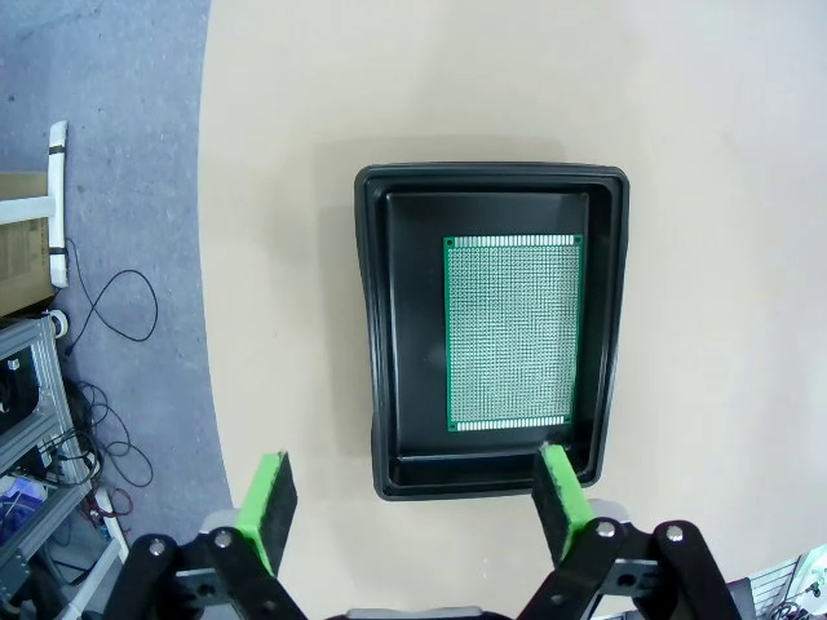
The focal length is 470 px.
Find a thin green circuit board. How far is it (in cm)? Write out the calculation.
Position in the image: (512, 287)
Endpoints: (446, 334), (578, 331)
Apparent span = √((578 - 446)² + (334 - 331)²) = 132 px
Physical span ≈ 7.9 cm
Distance = focal length × physical span / apparent span = 470 × 7.9 / 132 = 28.1 cm
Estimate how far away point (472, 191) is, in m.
0.239
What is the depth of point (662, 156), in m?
0.239
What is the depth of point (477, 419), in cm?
27.9
